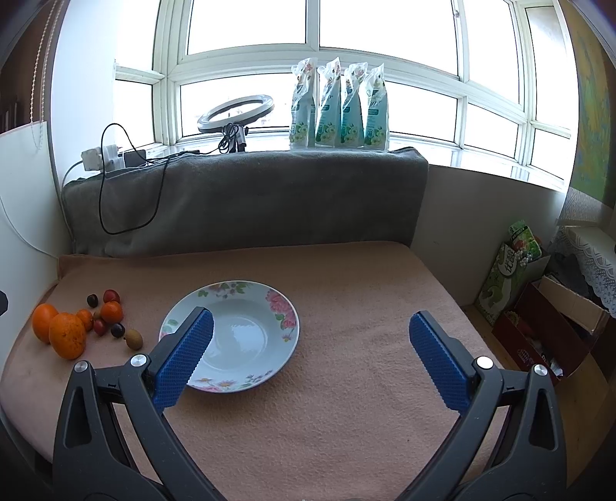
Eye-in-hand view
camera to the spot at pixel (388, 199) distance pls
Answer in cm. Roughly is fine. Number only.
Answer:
43
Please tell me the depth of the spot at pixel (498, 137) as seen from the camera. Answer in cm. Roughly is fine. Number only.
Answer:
114
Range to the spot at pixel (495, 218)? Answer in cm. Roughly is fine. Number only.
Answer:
50
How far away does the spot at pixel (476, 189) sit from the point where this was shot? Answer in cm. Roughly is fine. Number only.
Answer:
45
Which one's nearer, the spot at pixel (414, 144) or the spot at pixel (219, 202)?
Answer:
spot at pixel (219, 202)
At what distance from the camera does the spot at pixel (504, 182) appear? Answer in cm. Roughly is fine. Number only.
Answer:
45
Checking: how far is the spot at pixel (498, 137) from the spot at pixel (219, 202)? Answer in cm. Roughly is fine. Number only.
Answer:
179
